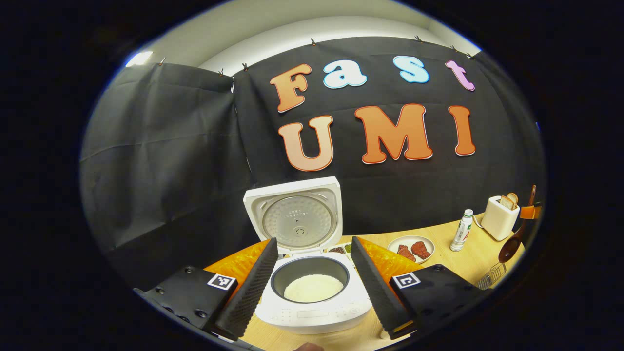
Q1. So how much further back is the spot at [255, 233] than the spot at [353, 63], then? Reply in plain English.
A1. By about 36.3 cm.

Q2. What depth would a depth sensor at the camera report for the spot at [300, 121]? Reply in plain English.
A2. About 83.6 cm.

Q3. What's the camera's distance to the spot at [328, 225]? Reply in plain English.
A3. Approximately 41.1 cm.

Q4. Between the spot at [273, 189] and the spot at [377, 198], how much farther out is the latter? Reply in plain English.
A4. That's about 38.1 cm.

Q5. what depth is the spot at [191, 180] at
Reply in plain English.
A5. The camera is 59.4 cm from the spot at [191, 180].

